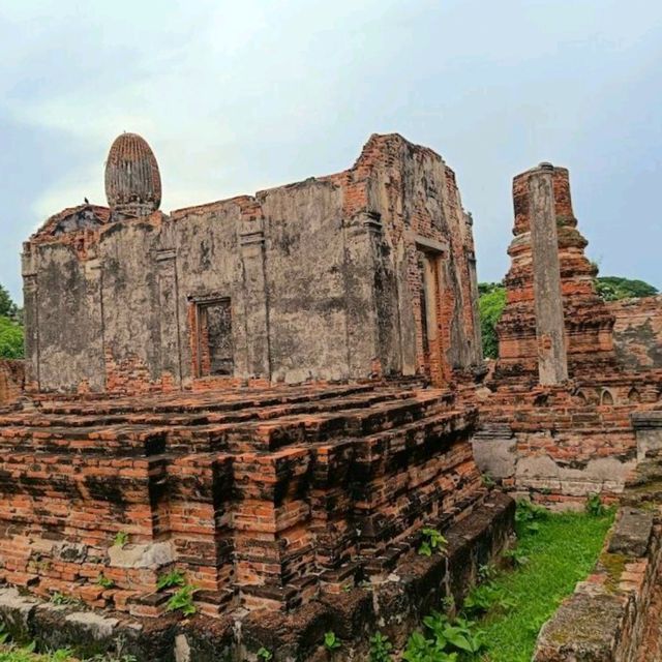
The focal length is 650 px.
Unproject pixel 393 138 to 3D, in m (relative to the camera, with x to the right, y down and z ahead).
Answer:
(0.95, -2.94, 9.95)

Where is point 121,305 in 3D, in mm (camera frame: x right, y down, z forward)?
(-3714, -449, 11586)

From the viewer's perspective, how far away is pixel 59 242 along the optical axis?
487 inches

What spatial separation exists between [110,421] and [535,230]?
8.24m

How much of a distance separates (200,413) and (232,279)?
20.1ft

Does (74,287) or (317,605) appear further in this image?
(74,287)

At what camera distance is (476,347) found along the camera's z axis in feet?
41.0

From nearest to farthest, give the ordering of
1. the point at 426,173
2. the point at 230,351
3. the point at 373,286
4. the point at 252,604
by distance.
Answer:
the point at 252,604
the point at 373,286
the point at 426,173
the point at 230,351

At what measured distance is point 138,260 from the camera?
1141cm

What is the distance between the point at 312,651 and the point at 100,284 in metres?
9.60

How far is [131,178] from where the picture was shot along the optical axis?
18.0m

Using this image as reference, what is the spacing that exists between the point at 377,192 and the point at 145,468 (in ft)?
22.1

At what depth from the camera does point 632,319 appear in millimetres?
22203

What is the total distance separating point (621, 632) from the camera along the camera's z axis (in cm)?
264

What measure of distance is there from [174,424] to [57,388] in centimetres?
909

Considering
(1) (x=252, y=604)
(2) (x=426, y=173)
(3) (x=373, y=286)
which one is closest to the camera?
(1) (x=252, y=604)

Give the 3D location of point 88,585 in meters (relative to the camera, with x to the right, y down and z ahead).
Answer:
(-1.42, 1.49, 3.83)

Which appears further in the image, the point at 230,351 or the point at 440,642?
the point at 230,351

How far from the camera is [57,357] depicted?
12.4 m

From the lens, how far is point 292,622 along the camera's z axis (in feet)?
11.3

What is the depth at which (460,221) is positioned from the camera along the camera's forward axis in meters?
12.4

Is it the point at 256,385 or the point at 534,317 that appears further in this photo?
the point at 534,317

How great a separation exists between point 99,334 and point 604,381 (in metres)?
9.15
